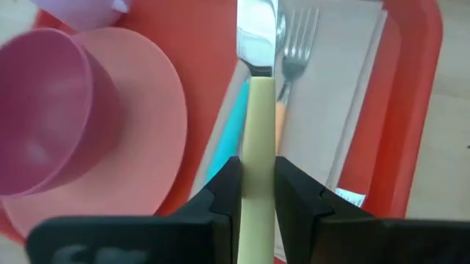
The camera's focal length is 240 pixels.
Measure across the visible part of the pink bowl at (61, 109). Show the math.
Actual span ≈ 13.2 cm
Opposite edges: (61, 32), (61, 184)
Span in the image = 184 - 32 = 152 px
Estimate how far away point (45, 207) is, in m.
0.264
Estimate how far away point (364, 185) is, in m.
0.186
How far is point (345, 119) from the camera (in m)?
0.199
